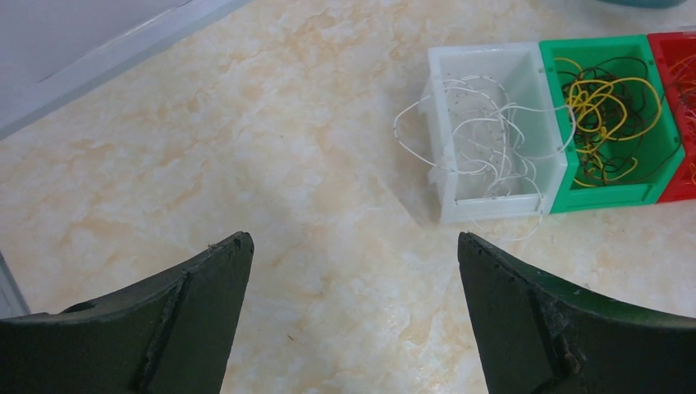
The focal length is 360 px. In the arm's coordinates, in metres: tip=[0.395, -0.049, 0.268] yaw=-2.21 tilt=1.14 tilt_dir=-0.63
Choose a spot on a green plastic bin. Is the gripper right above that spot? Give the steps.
Green plastic bin: at (661, 152)
Spot straight below the gripper: (362, 276)
Gap right in the image ≈ 0.308 m
Gap up in the image ≈ 0.119 m
Image right, in the arm's axes = (cos(yaw), sin(yaw)) = (cos(-2.21), sin(-2.21)) = (-0.597, -0.803)
Image up, in the arm's axes = (-sin(yaw), cos(yaw)) = (0.803, -0.597)
Move = gap right * image right + gap up * image up = 0.308 * (-0.597, -0.803) + 0.119 * (0.803, -0.597) = (-0.088, -0.318) m
Target = tip + move = (0.395, -0.049) + (-0.088, -0.318) = (0.307, -0.367) m
Distance to move = sqrt((-0.088)^2 + (-0.318)^2) = 0.330 m
Lined up (within 0.02 m)? 0.330 >= 0.02, so no
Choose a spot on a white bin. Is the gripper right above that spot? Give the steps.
White bin: at (508, 61)
Spot straight below the gripper: (362, 276)
Gap right in the image ≈ 0.162 m
Gap up in the image ≈ 0.224 m
Image right, in the arm's axes = (cos(yaw), sin(yaw)) = (cos(-2.21), sin(-2.21)) = (-0.597, -0.803)
Image up, in the arm's axes = (-sin(yaw), cos(yaw)) = (0.803, -0.597)
Move = gap right * image right + gap up * image up = 0.162 * (-0.597, -0.803) + 0.224 * (0.803, -0.597) = (0.083, -0.264) m
Target = tip + move = (0.395, -0.049) + (0.083, -0.264) = (0.478, -0.313) m
Distance to move = sqrt(0.083^2 + (-0.264)^2) = 0.277 m
Lined up (within 0.02 m)? 0.277 >= 0.02, so no
